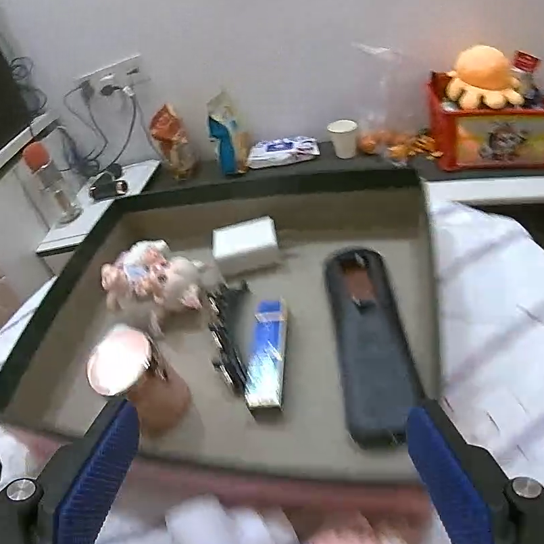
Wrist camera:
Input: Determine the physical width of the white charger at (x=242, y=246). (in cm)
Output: roughly 5 cm
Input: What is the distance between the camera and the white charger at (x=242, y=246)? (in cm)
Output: roughly 32 cm
